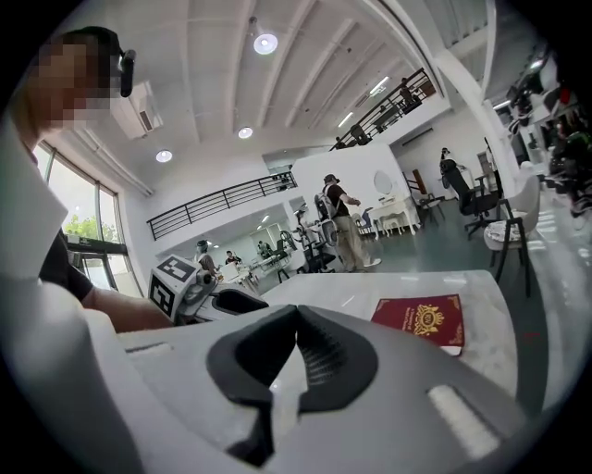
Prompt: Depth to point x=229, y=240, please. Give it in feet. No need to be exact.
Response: ~22 feet

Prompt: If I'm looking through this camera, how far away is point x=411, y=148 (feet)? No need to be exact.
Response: ~11 feet

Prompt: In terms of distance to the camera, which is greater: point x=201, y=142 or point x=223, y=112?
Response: point x=201, y=142

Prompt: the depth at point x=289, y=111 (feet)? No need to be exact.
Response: ~18 feet

